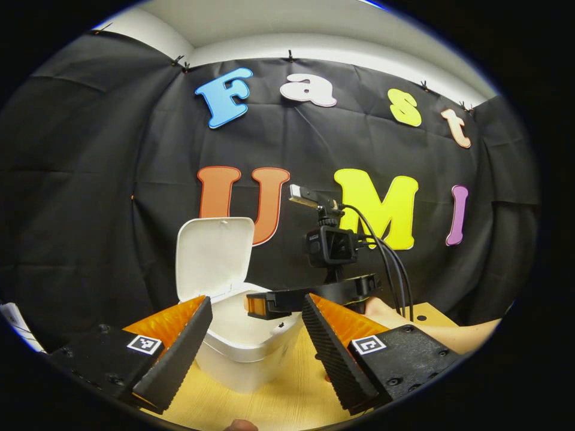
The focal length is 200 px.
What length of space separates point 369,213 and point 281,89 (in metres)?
0.61

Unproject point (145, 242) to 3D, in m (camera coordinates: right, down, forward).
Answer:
(-0.504, 0.108, 0.540)

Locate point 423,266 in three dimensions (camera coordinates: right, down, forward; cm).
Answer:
(55.1, 22.1, 59.3)

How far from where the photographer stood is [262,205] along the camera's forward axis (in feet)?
1.93

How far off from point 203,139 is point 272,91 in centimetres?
34.6

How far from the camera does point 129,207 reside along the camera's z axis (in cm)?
50.2

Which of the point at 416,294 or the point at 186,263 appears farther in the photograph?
the point at 416,294

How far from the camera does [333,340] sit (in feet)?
0.26

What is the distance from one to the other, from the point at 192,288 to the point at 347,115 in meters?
0.75

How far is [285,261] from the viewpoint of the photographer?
587 mm

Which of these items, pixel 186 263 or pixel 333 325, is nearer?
pixel 333 325

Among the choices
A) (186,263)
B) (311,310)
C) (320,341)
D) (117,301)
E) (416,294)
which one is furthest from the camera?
(416,294)

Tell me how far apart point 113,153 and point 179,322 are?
26.61 inches

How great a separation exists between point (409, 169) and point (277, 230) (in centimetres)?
54.1

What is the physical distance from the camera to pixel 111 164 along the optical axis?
0.41 meters

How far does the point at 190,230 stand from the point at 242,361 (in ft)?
0.81

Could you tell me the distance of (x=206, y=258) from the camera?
29.4 cm

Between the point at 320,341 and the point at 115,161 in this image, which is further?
the point at 115,161

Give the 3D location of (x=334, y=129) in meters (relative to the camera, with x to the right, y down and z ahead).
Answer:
(0.172, -0.338, 0.590)

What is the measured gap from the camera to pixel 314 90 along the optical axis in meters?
0.60

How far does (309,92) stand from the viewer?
59.7cm

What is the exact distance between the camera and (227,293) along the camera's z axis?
1.137 ft

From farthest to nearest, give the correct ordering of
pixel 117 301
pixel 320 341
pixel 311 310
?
pixel 117 301 → pixel 311 310 → pixel 320 341
